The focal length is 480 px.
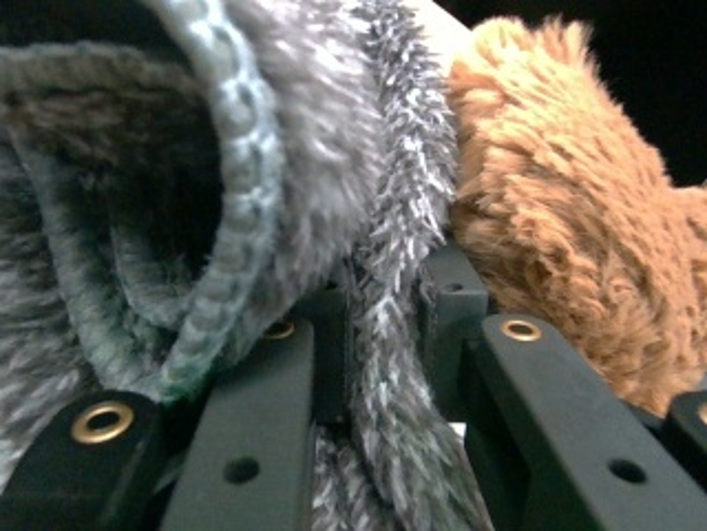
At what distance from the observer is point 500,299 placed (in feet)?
0.336

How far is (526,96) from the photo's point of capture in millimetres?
99

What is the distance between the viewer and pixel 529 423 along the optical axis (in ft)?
0.199

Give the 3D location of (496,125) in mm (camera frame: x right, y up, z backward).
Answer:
(29, 28, -97)

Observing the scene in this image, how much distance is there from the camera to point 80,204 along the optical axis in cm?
11.7

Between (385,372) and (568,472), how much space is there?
1.52 inches

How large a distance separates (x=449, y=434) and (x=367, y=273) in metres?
0.032

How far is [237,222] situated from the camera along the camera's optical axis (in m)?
0.064

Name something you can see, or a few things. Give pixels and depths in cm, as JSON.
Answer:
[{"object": "bear", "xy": [579, 244], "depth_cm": 9.4}]

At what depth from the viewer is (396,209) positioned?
94 millimetres

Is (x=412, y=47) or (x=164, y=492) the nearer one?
(x=164, y=492)

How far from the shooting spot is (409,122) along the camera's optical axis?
9.8cm

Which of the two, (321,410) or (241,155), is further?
(321,410)

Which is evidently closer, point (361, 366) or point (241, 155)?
point (241, 155)

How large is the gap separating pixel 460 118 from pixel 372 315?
46 mm

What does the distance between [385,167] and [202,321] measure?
48 mm

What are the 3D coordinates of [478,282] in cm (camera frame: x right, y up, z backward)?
(2.2, -0.3, -8.6)

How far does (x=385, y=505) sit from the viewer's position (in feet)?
0.274
